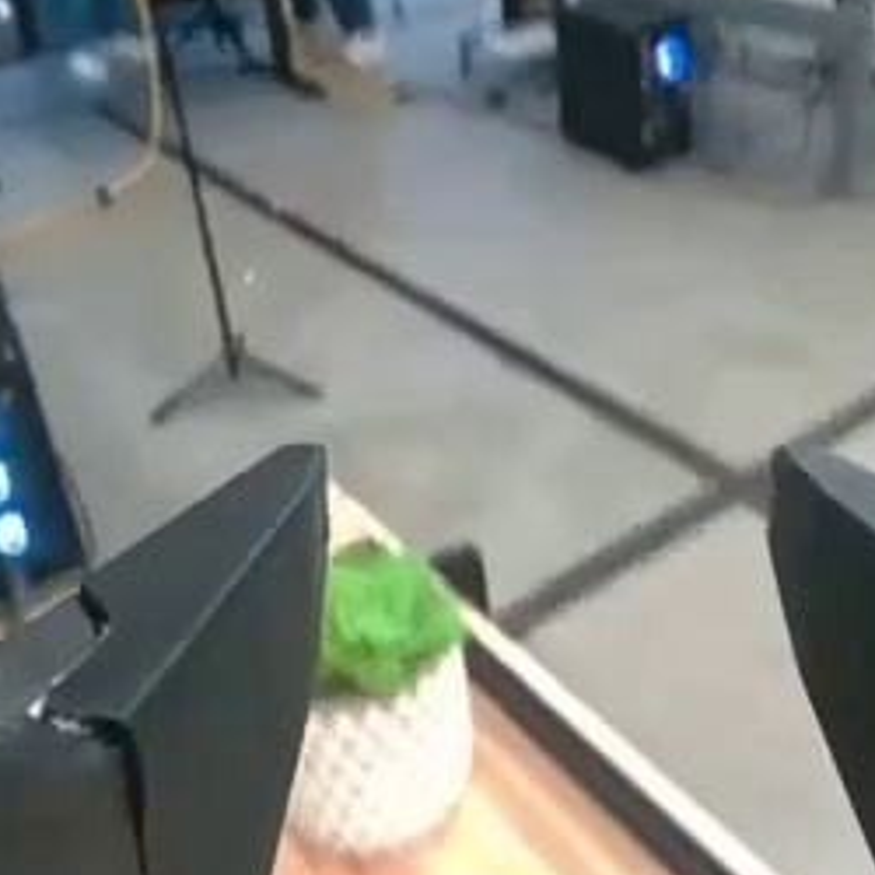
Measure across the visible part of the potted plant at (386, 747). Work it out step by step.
True size ≈ 17.7 cm
Endpoints: (370, 851), (418, 557)
Size in pixels = sqrt((418 - 370)^2 + (851 - 557)^2) = 298 px
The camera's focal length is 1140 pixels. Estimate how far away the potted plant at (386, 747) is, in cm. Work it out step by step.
Distance from the camera = focal length * true size / size in pixels = 1140 * 17.7 / 298 = 67.7 cm
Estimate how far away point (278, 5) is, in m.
4.920
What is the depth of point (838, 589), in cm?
9.2
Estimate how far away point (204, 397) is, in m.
2.863
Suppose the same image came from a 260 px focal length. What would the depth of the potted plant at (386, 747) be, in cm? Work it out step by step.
Distance from the camera = focal length * true size / size in pixels = 260 * 17.7 / 298 = 15.4 cm
